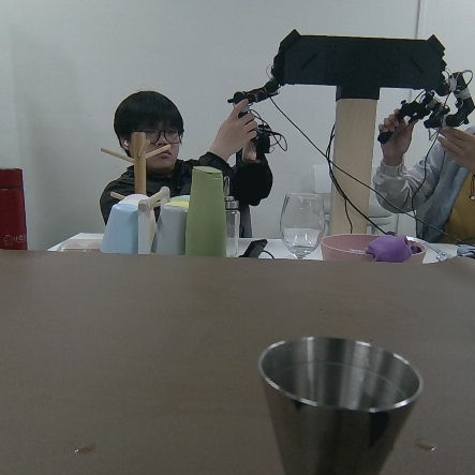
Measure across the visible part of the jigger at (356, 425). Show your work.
Actual span ≈ 3.7 cm
Edge pixels: (272, 425), (404, 425)
Span in the image = 404 - 272 = 132 px
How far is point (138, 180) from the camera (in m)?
1.09
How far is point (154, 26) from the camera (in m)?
2.45
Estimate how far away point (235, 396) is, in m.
0.36
